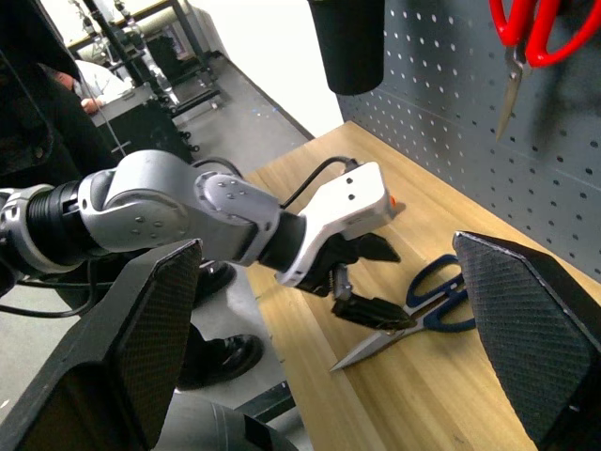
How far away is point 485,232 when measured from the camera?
1.274 feet

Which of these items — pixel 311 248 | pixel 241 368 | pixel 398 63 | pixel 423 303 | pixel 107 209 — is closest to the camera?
pixel 107 209

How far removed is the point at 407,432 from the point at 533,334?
0.25 meters

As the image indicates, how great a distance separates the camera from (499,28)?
0.778ft

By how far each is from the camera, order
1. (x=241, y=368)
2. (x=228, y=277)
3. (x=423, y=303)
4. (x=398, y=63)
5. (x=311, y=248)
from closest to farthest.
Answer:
(x=311, y=248) → (x=423, y=303) → (x=398, y=63) → (x=241, y=368) → (x=228, y=277)

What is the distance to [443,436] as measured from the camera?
0.27 m

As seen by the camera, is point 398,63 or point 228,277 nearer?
point 398,63

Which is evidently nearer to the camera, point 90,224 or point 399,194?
point 90,224

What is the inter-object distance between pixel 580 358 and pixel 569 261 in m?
0.34

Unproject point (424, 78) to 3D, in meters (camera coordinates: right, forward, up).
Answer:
(0.146, 0.417, 0.165)

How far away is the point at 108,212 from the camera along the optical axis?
0.769 feet

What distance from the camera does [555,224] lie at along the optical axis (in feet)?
1.08

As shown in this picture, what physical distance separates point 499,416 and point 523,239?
18.1cm

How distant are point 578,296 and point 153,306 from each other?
0.258 ft

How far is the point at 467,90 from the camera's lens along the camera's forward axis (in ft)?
1.17

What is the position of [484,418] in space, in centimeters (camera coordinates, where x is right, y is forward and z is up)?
(13.9, 27.0, -14.3)

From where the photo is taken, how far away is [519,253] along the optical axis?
0.08 m

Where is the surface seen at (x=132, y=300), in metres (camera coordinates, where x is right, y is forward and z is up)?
(-0.029, 0.067, -0.014)

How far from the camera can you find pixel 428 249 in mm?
404

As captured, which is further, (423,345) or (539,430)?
(423,345)

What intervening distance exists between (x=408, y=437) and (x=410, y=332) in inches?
3.52

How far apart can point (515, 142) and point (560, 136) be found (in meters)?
0.05

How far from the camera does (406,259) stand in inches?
15.92
